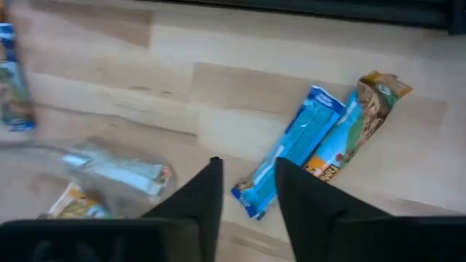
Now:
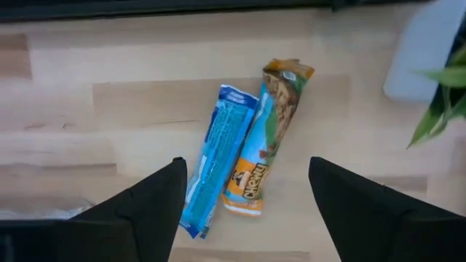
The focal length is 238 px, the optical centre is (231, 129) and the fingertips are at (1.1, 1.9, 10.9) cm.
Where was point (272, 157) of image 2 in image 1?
[345, 162]
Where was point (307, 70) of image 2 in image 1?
[403, 88]
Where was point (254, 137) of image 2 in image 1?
[333, 140]
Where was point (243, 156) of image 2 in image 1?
[319, 155]
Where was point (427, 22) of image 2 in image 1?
out of view
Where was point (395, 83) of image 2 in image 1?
out of view
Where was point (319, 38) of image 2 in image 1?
[421, 58]
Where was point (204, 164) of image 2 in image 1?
[280, 153]
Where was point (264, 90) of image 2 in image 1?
[353, 99]
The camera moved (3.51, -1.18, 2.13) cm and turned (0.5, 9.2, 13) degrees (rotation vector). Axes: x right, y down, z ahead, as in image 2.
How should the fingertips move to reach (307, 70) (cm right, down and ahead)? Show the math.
In image 1: (403, 88)
Lens distortion: small
Without the rotation = (403, 88) rotated by (-0.5, -9.2, -13) degrees = (339, 64)
Shift in x = 339 − 307 = 32 px
Pixels from centre = 339 − 231 = 108 px
Depth = (focal length × move right − pixels from centre × move ahead) ÷ shift = (238 × 3.51 − 108 × 2.13) ÷ 32 = (835.38 − 230.04) ÷ 32 = 605.34 ÷ 32 = 18.9 cm
Right of the camera = (x − centre x) × depth ÷ focal length = (307 − 231) × 18.9 ÷ 238 = 6.0 cm
Down from the camera = (y − centre y) × depth ÷ focal length = (70 − 129) × 18.9 ÷ 238 = -4.7 cm
Offset = (right, down, depth) − fingertips = (6.0, -4.7, 18.9) − (1.1, 1.9, 10.9) = (4.9, -6.6, 8.0) cm
Between the fingers? no
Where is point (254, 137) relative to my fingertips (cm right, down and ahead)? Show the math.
In image 1: (333, 140)
Lens distortion: small
Without the rotation = (333, 140) rotated by (-0.5, -9.2, -13) degrees = (291, 124)
Shift in x = 291 − 254 = 37 px
Pixels from centre = 291 − 231 = 60 px
Depth = (focal length × move right − pixels from centre × move ahead) ÷ shift = (238 × 3.51 − 60 × 2.13) ÷ 37 = (835.38 − 127.8) ÷ 37 = 707.58 ÷ 37 = 19.1 cm
Right of the camera = (x − centre x) × depth ÷ focal length = (254 − 231) × 19.1 ÷ 238 = 1.8 cm
Down from the camera = (y − centre y) × depth ÷ focal length = (137 − 129) × 19.1 ÷ 238 = 0.6 cm
Offset = (right, down, depth) − fingertips = (1.8, 0.6, 19.1) − (1.1, 1.9, 10.9) = (0.7, -1.3, 8.2) cm
Between the fingers? no
